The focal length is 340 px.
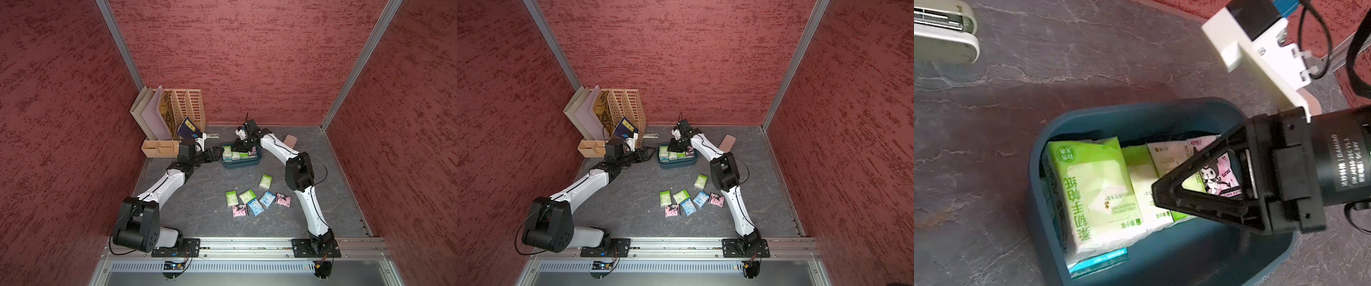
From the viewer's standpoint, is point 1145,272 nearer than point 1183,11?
Yes

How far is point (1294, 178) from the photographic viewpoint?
0.171 m

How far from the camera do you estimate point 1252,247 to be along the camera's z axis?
0.343 meters

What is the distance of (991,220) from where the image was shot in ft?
0.849

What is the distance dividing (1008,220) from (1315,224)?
0.694 ft

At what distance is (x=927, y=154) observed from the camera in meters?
0.260

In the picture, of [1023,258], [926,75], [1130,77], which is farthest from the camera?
[1130,77]

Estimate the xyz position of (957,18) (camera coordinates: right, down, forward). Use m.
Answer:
(-0.137, -0.088, 0.287)

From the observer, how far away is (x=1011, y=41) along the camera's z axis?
336 millimetres

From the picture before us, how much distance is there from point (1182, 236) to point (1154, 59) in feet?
0.684

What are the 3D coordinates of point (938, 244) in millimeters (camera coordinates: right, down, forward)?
(-128, 62, 239)

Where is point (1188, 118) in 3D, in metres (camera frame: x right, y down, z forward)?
(0.051, -0.023, 0.353)

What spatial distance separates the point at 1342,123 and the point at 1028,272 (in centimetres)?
23.1

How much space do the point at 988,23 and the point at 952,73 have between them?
0.062m

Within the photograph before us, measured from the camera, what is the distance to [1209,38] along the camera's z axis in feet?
0.726

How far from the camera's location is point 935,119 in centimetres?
27.3

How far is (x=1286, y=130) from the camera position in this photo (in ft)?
0.569

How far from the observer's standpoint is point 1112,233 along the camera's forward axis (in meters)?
0.230

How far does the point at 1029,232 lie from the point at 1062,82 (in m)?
0.139

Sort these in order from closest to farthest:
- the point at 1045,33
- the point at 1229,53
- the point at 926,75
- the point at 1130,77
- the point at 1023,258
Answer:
the point at 1229,53, the point at 1023,258, the point at 926,75, the point at 1045,33, the point at 1130,77

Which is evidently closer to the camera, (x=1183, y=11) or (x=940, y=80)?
(x=940, y=80)

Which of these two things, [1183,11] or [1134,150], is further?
[1183,11]

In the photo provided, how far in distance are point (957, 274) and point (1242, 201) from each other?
0.187m
